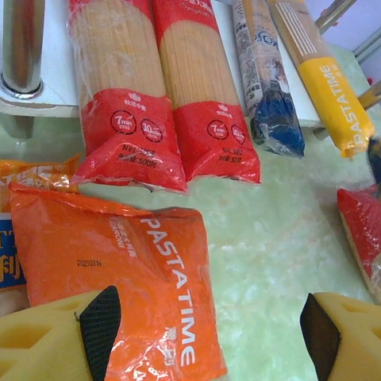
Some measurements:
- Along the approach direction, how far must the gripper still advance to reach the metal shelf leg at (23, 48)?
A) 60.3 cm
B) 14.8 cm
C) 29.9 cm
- B
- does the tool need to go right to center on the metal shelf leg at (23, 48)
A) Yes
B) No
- B
